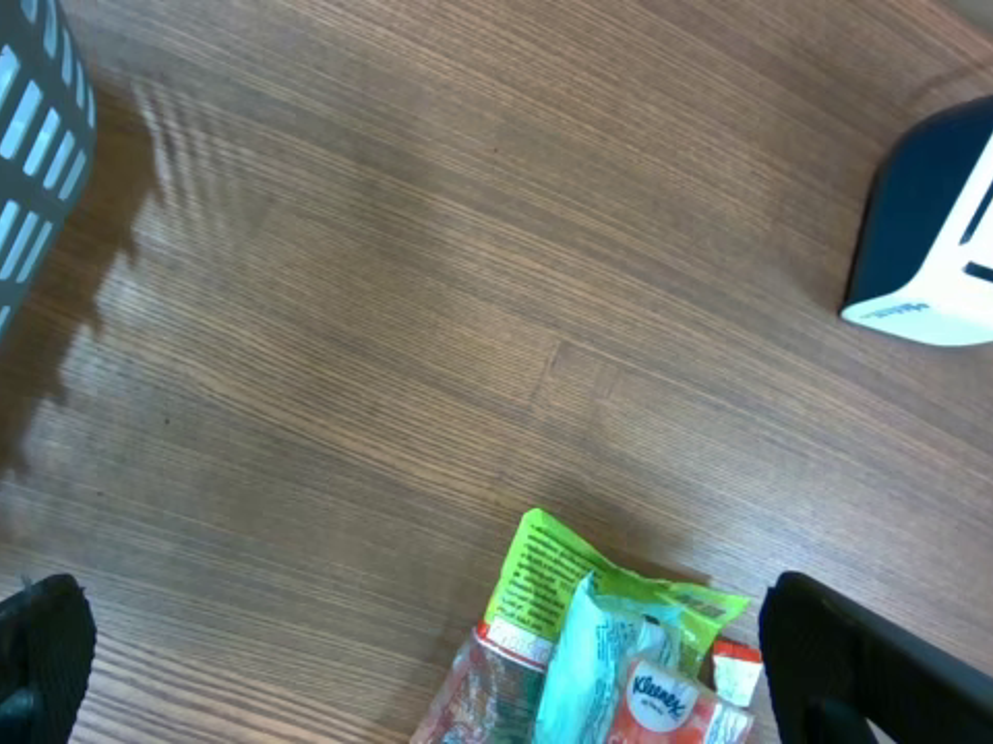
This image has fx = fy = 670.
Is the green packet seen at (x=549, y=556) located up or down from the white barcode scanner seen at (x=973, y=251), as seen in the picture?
Down.
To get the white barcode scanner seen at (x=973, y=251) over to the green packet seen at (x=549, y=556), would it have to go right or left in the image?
Left.
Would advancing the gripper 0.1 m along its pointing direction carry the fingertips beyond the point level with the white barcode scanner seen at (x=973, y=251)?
No.
